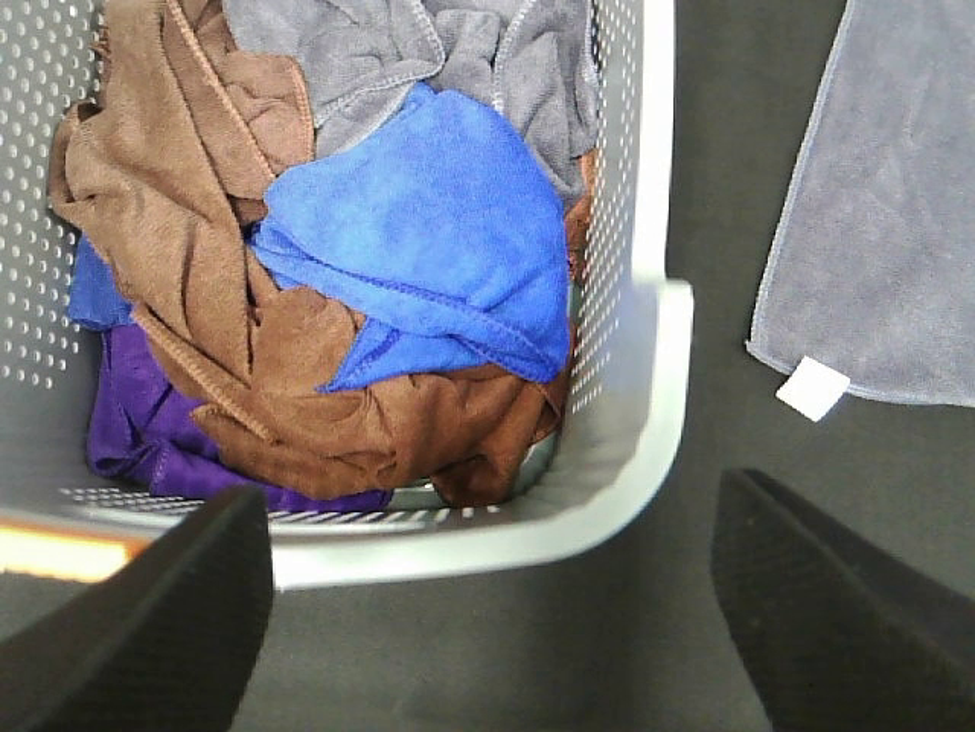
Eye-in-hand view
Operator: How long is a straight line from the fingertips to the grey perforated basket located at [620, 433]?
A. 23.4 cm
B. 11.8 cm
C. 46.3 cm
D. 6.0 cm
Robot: B
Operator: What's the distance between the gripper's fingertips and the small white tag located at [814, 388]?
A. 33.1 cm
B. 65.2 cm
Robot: A
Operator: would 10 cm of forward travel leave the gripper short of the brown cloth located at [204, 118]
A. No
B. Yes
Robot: B
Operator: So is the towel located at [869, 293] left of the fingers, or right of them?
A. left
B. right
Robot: B
